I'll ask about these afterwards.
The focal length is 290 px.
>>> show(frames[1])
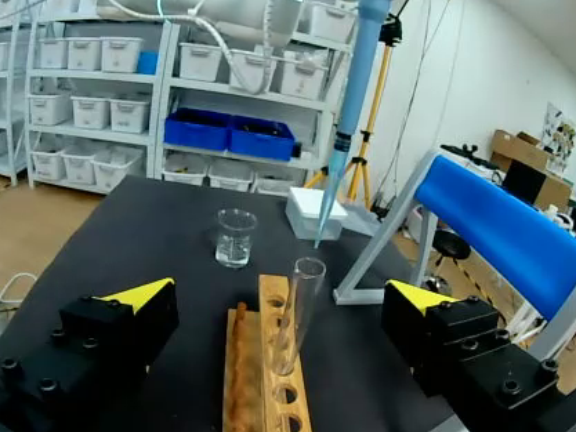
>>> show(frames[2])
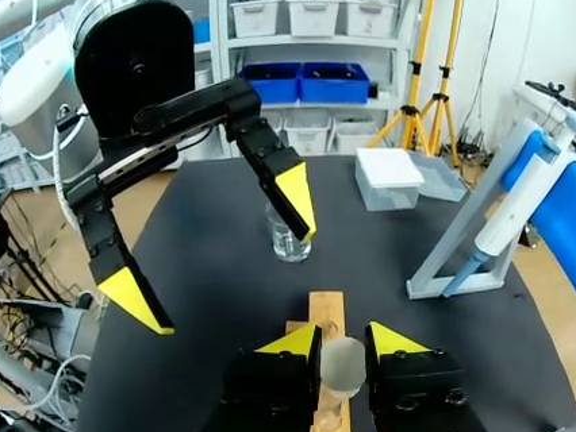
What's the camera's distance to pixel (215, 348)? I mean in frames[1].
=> around 0.34m
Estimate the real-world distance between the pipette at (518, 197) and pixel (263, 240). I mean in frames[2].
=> around 0.38m
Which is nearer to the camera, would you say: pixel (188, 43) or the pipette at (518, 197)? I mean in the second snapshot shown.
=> pixel (188, 43)
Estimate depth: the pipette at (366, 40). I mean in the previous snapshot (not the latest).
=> around 0.12m
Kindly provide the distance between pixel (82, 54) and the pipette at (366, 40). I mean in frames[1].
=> around 2.13m
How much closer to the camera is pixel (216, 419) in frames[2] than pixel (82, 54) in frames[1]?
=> 1.31m
